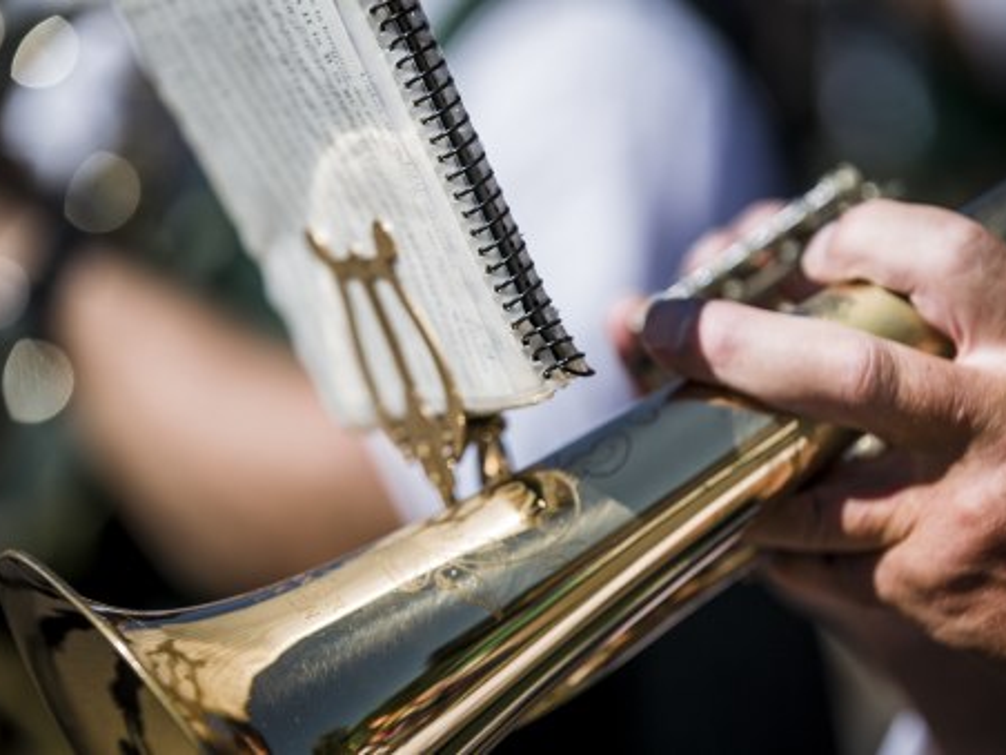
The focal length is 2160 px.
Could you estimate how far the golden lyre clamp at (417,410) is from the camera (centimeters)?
Roughly 53.8 centimeters from the viewpoint.
